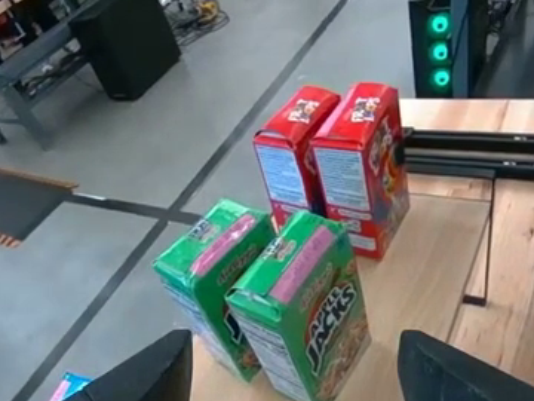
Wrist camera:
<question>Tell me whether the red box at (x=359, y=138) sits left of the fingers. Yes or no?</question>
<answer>No.</answer>
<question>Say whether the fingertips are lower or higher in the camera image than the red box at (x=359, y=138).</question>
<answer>In the camera image, the fingertips appear lower than the red box at (x=359, y=138).</answer>
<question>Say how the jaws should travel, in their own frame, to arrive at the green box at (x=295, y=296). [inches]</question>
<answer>You'd move 0.4 inches right, 1.8 inches down and 5.5 inches forward.</answer>
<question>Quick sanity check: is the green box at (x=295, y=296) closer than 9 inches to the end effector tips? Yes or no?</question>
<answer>Yes.</answer>
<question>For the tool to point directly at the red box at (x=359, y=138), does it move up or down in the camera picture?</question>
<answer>Looks like up.</answer>
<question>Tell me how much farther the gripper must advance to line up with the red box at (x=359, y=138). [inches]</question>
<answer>9.6 inches from the fingertips.</answer>
